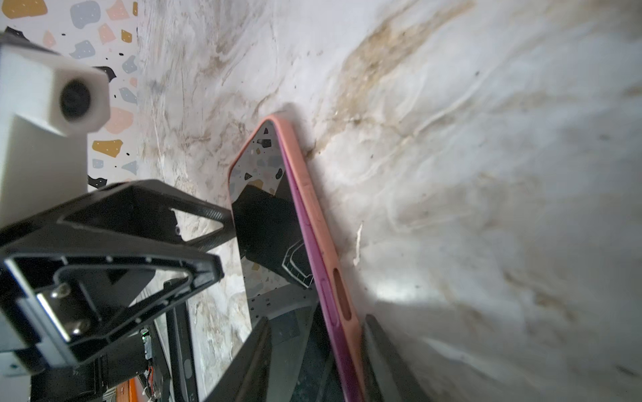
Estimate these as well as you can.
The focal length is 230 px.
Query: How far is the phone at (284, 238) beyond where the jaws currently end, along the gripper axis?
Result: 3.6 centimetres
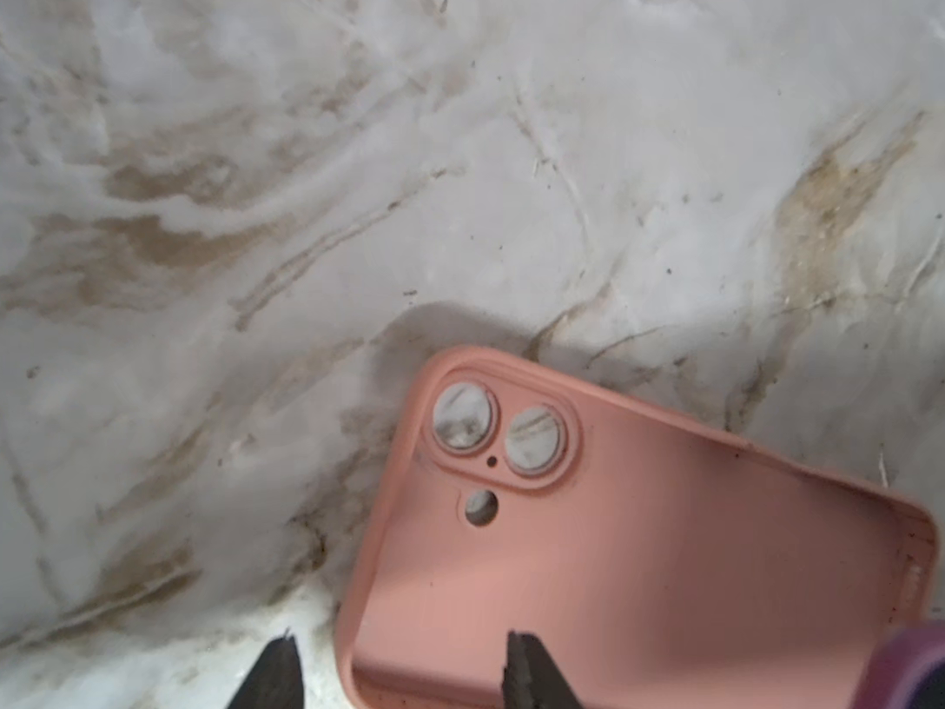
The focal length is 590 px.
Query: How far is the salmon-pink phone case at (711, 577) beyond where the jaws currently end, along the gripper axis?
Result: 4.4 centimetres
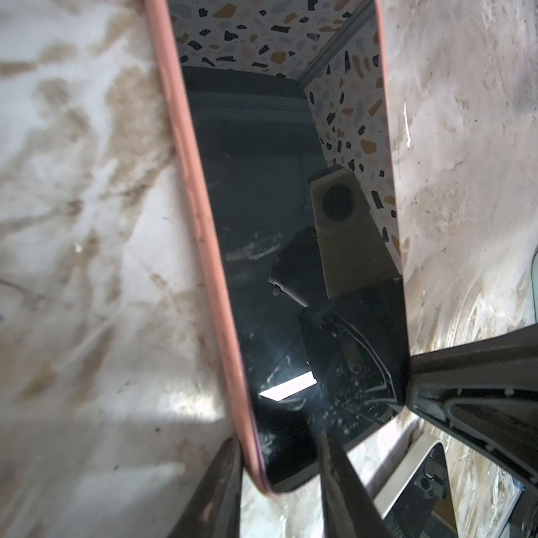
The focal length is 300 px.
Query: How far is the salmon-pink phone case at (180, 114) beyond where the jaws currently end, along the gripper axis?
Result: 2.5 centimetres
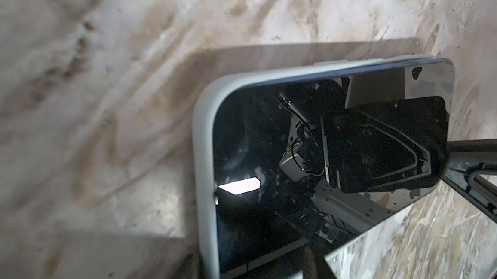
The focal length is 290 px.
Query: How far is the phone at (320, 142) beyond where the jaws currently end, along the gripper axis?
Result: 3.1 centimetres
